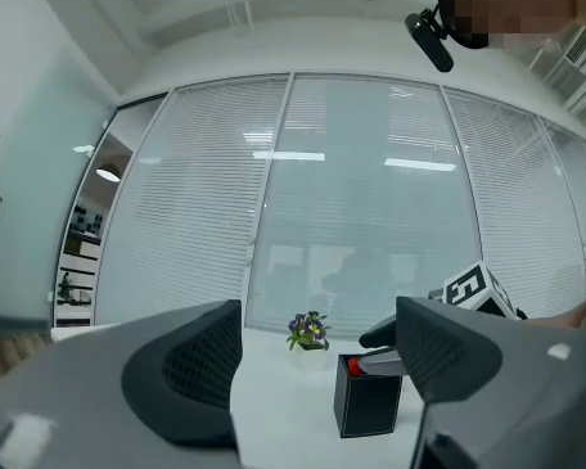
[INFO] pixel (342,306) camera depth: 30.4 in
[INFO] range offset pixel (248,165) behind pixel (437,240): 10.3 in
[INFO] depth at pixel (348,139): 36.1 in
[INFO] direct distance pixel (271,195)–pixel (251,117): 23.0 in
[INFO] camera-to-pixel (271,195) distance: 36.4 in
[INFO] pixel (248,165) to pixel (348,139) dist: 21.9 in
[INFO] range to pixel (418,131): 33.5 in
